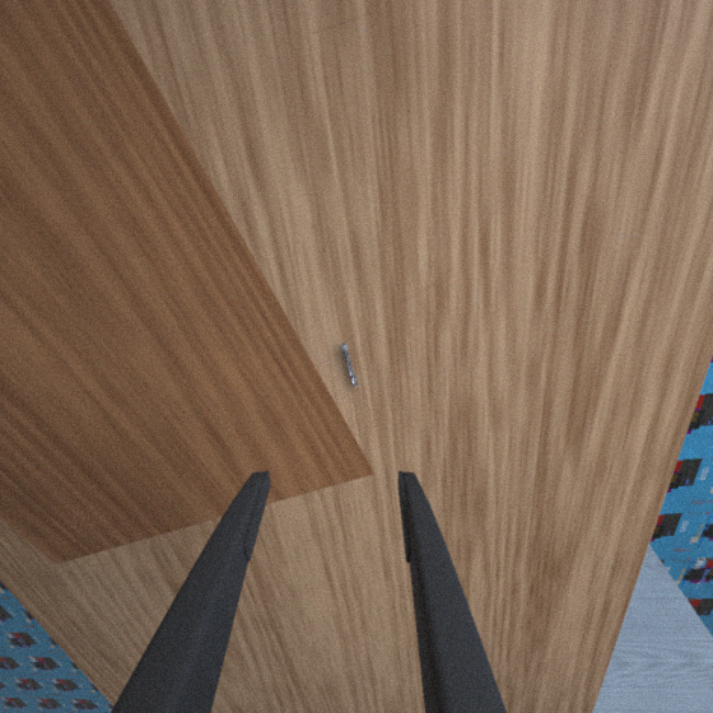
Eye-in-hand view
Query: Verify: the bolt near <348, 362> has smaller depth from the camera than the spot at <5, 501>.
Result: yes
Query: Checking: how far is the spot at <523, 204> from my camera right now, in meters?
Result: approx. 0.16 m
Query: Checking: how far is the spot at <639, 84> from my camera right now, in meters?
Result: approx. 0.14 m
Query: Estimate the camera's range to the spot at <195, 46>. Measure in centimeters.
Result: approx. 15 cm
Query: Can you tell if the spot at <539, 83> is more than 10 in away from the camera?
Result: no
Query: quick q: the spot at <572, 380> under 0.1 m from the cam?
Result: no
